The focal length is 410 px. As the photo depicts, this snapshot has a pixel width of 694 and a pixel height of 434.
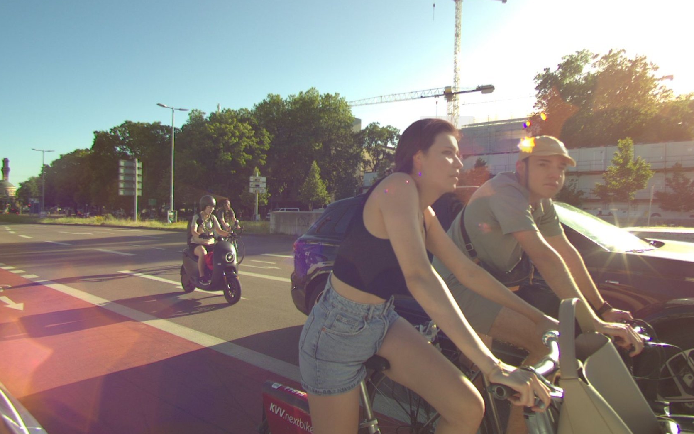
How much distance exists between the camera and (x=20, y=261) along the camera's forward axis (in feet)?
38.4

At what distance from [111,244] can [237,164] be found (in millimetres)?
50564

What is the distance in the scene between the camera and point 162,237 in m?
20.9

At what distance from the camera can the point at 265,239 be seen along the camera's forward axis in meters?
18.6

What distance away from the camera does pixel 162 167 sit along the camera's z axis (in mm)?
75349

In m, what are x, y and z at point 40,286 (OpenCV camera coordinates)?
(-5.84, 1.29, 7.88)

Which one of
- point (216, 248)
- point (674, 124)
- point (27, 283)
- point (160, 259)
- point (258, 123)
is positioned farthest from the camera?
point (258, 123)

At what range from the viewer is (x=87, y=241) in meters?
19.0

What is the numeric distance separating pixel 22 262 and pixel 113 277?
4696mm

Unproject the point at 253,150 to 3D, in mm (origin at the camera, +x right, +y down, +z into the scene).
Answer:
(-15027, -10479, 66021)

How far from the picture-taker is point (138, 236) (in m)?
21.5

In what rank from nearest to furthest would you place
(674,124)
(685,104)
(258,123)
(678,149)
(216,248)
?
(216,248) → (678,149) → (685,104) → (674,124) → (258,123)

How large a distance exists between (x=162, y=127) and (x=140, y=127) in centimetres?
503

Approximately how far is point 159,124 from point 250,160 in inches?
1067

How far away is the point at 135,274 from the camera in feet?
30.4

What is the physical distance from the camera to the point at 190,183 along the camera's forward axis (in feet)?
210

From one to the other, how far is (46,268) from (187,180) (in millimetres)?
54278

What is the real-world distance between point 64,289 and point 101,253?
674cm

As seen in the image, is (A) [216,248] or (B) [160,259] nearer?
(A) [216,248]

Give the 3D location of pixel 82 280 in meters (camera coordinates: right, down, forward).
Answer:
(-5.49, 1.27, 8.56)

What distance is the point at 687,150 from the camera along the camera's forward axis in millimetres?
38984

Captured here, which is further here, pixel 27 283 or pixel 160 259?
pixel 160 259

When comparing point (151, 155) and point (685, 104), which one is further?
point (151, 155)
